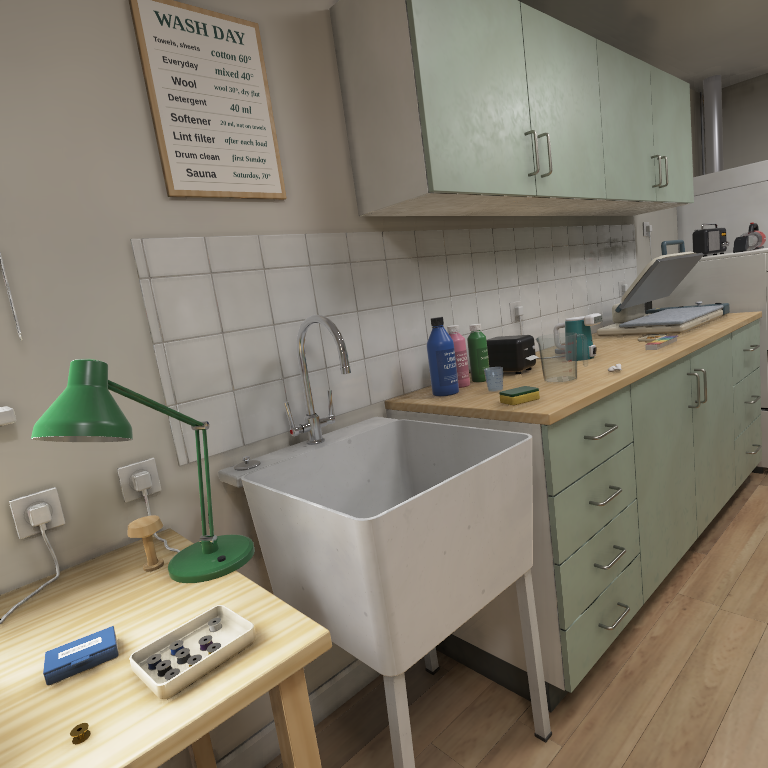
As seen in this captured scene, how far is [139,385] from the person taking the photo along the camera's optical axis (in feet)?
3.978

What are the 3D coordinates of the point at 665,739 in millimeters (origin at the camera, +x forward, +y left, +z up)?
(1363, -741, -936)

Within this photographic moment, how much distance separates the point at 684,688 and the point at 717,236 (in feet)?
8.324

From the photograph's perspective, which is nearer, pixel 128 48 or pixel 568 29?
pixel 128 48

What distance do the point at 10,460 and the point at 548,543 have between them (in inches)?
49.80

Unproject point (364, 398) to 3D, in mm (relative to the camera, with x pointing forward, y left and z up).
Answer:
(1670, 63, -47)

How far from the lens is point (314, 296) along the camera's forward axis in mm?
1531

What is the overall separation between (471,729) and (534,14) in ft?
7.302

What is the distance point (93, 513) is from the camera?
3.790 ft

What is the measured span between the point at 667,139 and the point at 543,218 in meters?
0.777

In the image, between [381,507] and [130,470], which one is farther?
[381,507]

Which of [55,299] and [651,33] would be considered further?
[651,33]

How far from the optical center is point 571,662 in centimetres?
142.2

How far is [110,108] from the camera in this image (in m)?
1.154

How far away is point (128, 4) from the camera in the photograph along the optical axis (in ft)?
3.846

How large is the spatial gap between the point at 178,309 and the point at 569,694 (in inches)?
61.50

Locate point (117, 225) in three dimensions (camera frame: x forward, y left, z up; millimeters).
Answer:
(1171, 603, 358)

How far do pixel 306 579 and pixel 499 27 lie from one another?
1.661m

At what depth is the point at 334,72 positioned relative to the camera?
1559 millimetres

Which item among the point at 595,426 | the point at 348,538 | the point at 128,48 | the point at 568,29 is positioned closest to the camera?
the point at 348,538

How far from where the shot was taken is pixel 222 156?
131.7cm

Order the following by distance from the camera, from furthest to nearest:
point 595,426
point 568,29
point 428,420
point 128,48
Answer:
point 568,29 > point 428,420 > point 595,426 > point 128,48

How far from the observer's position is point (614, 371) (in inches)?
66.23
